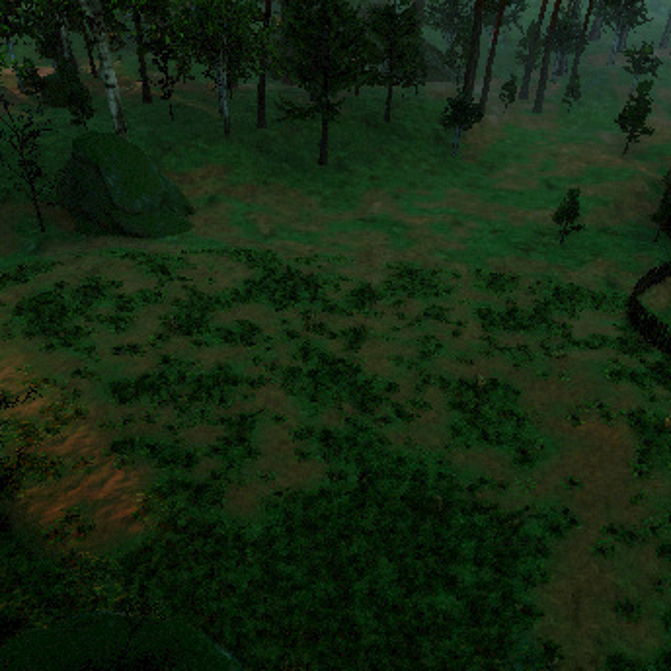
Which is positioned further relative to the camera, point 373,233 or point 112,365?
point 373,233

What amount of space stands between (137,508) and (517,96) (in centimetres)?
6923

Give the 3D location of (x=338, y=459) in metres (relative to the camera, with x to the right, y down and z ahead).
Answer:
(0.13, 4.65, 22.60)

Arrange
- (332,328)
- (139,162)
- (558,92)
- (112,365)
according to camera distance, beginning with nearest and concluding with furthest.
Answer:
1. (112,365)
2. (332,328)
3. (139,162)
4. (558,92)

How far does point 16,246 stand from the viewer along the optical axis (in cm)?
3882

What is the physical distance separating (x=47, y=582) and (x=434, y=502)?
40.1 feet

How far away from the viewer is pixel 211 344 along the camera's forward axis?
96.0 ft

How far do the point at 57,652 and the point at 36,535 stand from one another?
7.22m

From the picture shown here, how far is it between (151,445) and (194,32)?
126 ft

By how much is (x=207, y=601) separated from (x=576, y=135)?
63.8 m

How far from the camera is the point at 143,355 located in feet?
91.8

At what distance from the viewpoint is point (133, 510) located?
19.9 meters

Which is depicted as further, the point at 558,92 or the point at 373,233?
the point at 558,92

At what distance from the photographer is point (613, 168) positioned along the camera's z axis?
55634mm

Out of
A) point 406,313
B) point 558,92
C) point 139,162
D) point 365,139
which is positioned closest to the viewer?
point 406,313

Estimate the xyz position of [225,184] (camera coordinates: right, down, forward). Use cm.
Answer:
(-788, -1056, 4761)

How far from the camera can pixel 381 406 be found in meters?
25.7

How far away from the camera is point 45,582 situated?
17139 millimetres

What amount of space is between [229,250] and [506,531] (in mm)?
25445

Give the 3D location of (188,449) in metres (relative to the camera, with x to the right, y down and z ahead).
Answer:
(-5.35, 4.27, 22.64)

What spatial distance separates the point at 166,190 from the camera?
141 feet

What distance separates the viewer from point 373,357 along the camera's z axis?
29.1 meters

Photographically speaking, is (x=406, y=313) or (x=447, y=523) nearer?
(x=447, y=523)
